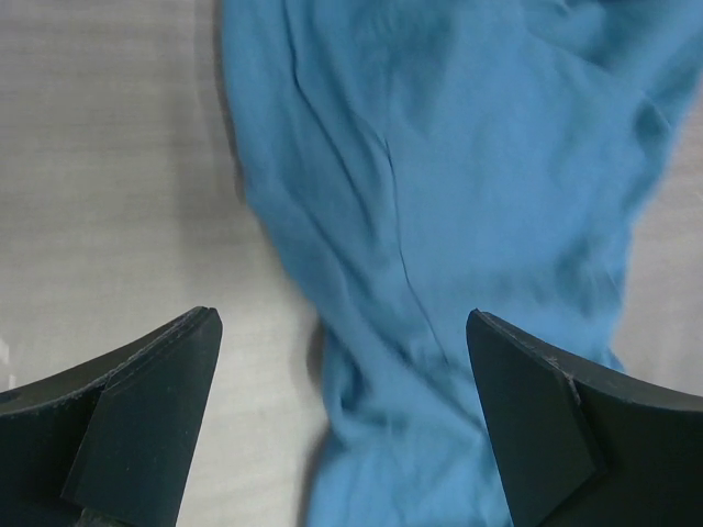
(1) Is the surface at <24, 195> or the surface at <319, 444> the nearer one?
(A) the surface at <319, 444> (B) the surface at <24, 195>
Solution: (B) the surface at <24, 195>
(2) what depth is the surface at <670, 183> at
(A) 570 mm (B) 304 mm
Solution: (B) 304 mm
(3) So how far away from us is the surface at <657, 191> in this picture?
(A) 592 mm (B) 2286 mm (C) 301 mm (D) 1163 mm
Solution: (C) 301 mm
(4) Which has the larger distance to the camera, the surface at <297, 119> or the surface at <86, 401>?
(A) the surface at <297, 119> (B) the surface at <86, 401>
Solution: (A) the surface at <297, 119>
(5) What's the depth to the surface at <450, 65>?
(A) 211 mm (B) 111 mm (C) 58 mm
Solution: (A) 211 mm
